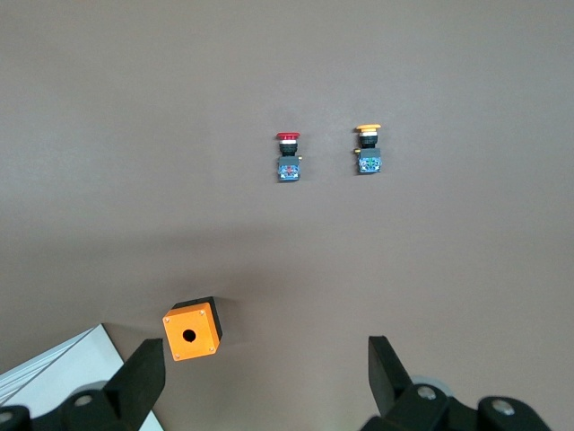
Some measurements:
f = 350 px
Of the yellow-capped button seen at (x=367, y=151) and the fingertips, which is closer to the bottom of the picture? The fingertips are nearer the bottom of the picture than the yellow-capped button seen at (x=367, y=151).
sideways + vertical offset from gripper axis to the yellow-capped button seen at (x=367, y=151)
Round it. To center the yellow-capped button seen at (x=367, y=151) on the tool axis, the gripper moves 14 cm right and 12 cm up.
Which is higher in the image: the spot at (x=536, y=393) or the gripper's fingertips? In the image, the gripper's fingertips appear higher than the spot at (x=536, y=393).
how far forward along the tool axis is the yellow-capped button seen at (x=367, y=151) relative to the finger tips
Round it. Counting only the direction the gripper points, the yellow-capped button seen at (x=367, y=151) is ahead of the jaw tips by 41 cm.
